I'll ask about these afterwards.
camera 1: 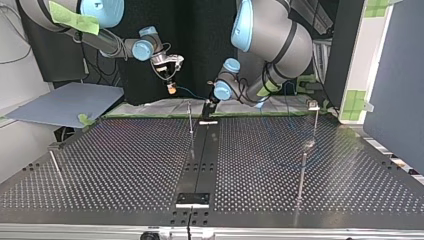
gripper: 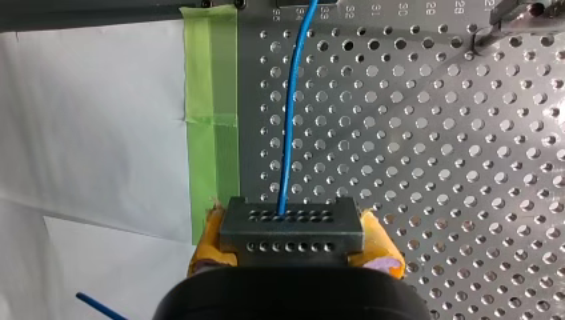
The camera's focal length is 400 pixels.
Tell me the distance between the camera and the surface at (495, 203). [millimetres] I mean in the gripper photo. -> About 316 mm.
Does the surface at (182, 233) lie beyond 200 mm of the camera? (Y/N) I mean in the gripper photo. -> Y.
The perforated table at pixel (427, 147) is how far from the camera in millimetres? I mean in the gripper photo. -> About 318 mm.
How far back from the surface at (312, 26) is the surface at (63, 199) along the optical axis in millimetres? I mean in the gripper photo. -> About 114 mm.
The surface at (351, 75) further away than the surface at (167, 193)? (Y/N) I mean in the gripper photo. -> N.
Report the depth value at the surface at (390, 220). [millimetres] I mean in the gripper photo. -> About 339 mm.
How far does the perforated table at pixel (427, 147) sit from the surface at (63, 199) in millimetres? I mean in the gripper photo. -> About 376 mm.
